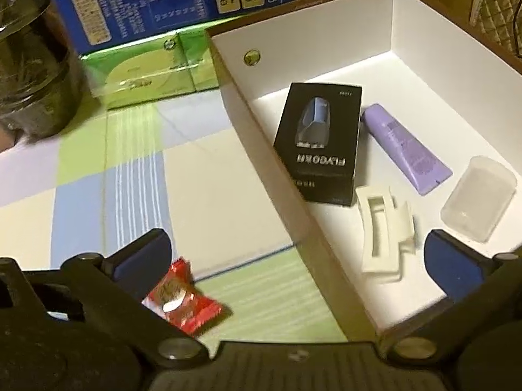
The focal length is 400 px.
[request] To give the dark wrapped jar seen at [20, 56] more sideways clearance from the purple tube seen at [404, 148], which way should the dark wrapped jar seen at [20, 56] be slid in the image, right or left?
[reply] Left.
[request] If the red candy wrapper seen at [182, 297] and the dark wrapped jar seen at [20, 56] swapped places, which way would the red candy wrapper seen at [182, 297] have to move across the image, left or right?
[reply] Left.
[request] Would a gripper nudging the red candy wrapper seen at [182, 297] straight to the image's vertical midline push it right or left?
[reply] Right.
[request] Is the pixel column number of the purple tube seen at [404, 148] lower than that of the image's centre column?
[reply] No.
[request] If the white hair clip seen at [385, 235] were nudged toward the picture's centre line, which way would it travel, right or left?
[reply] Left.
